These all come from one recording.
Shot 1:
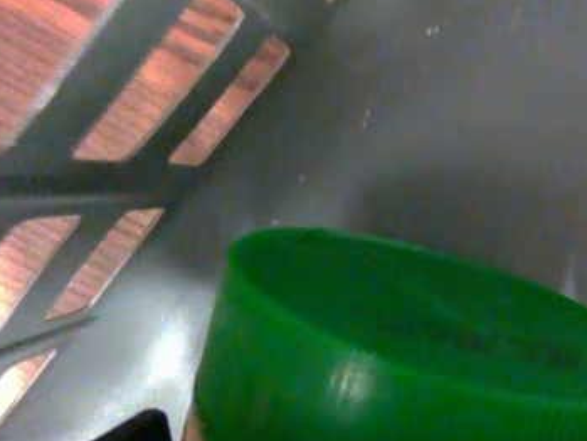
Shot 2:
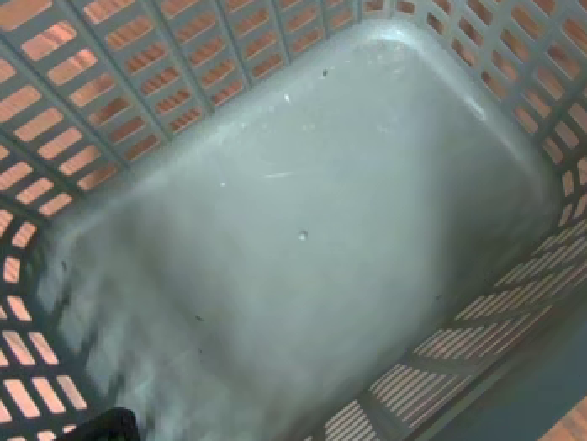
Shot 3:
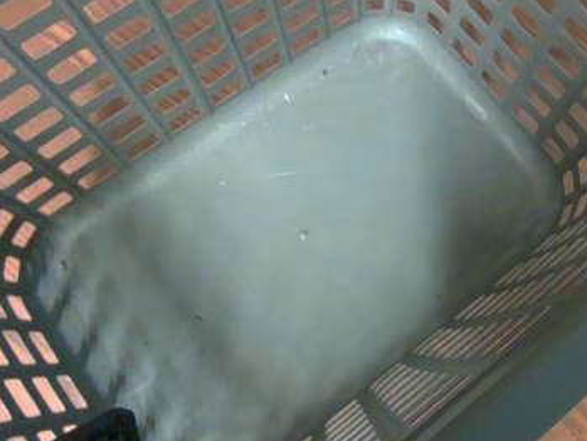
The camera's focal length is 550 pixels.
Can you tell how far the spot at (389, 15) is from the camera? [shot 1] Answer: It's about 10.9 cm away.
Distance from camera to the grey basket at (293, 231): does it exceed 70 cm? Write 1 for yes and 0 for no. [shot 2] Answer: 0
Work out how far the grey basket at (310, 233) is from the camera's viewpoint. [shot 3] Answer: Its depth is about 40.8 cm.
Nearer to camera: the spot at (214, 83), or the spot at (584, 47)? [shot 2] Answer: It looks like the spot at (584, 47) is nearer.
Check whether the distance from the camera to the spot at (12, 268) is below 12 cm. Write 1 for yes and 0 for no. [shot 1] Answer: 1
